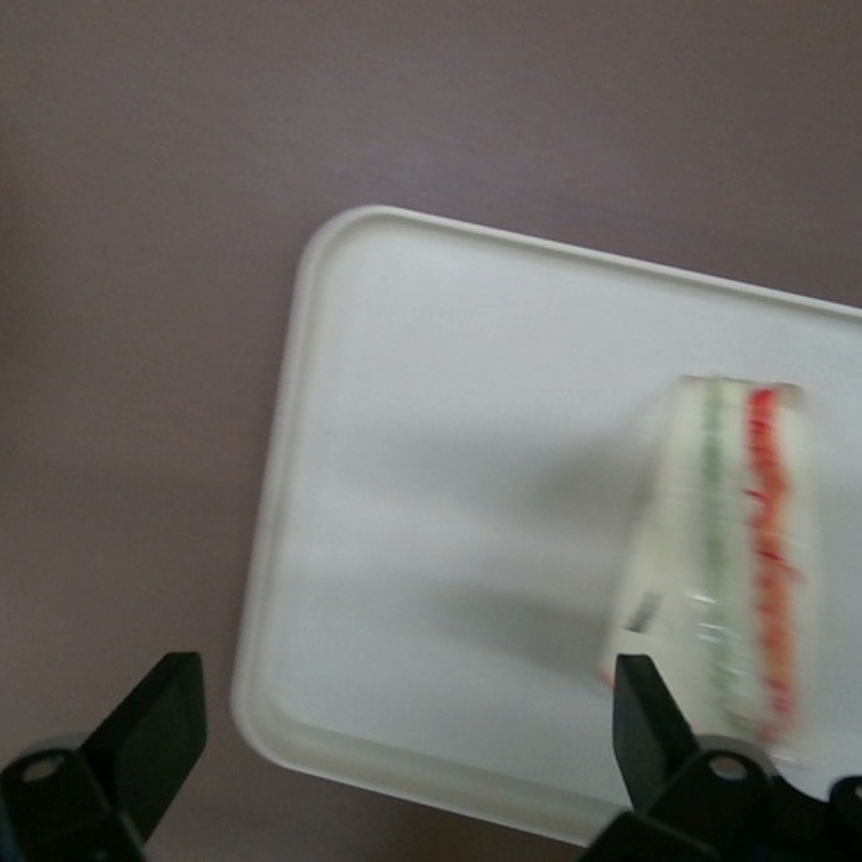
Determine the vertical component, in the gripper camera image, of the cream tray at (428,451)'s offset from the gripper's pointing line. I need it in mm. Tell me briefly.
22 mm up in the tool frame.

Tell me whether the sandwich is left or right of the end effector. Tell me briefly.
The sandwich? right.

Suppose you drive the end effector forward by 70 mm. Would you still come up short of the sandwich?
yes

